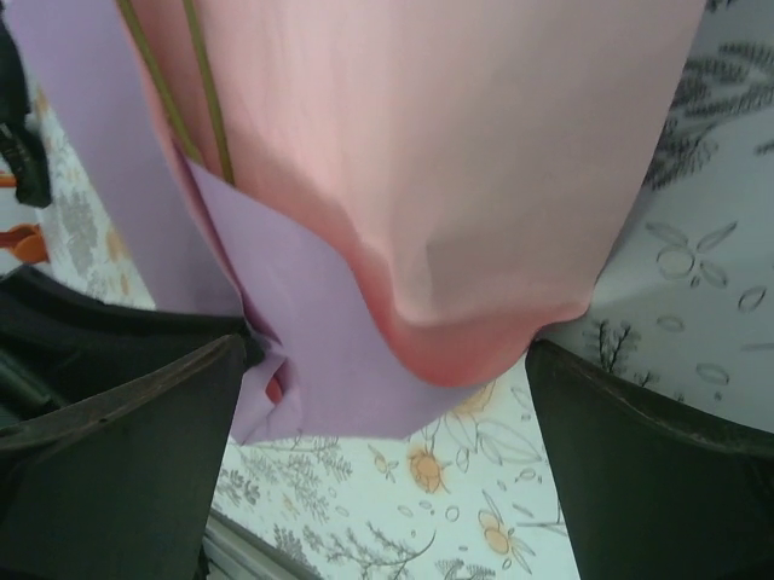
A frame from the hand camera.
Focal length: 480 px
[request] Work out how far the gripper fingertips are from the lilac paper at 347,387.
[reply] 2.5 in.
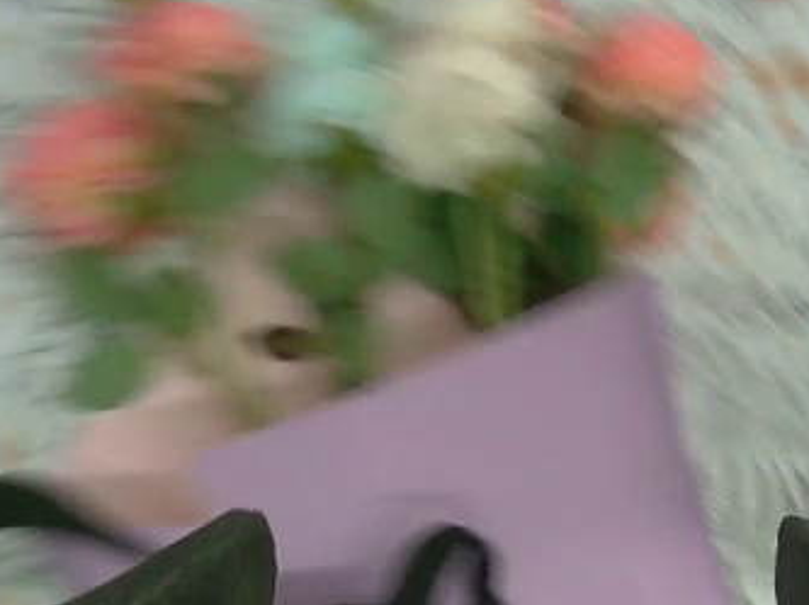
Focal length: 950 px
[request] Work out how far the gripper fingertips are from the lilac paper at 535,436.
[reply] 11.5 in.
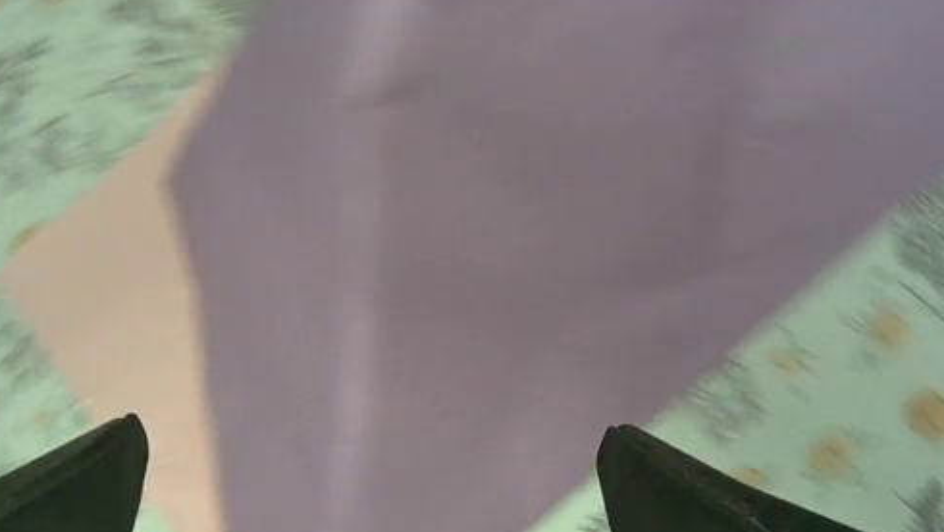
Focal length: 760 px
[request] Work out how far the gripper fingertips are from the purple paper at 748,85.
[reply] 10.8 in.
